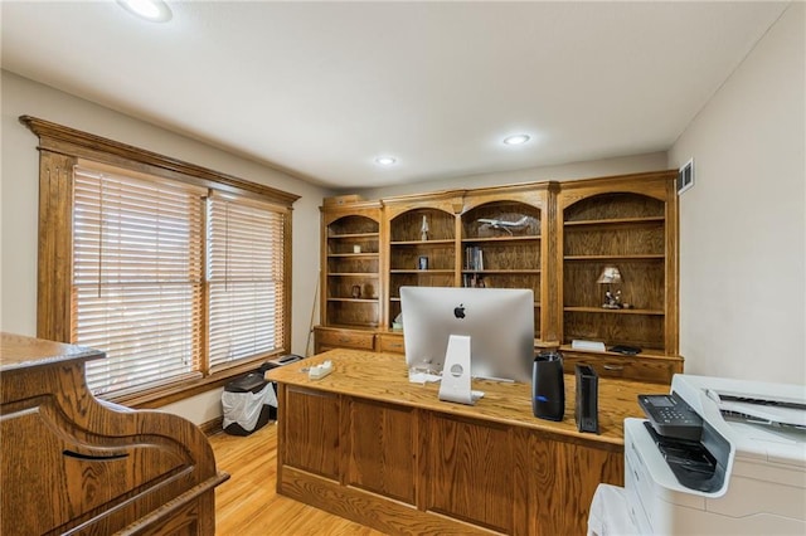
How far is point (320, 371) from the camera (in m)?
2.16
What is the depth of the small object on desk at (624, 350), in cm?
310.5
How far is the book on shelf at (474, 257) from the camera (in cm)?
388.9
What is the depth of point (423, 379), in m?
2.10
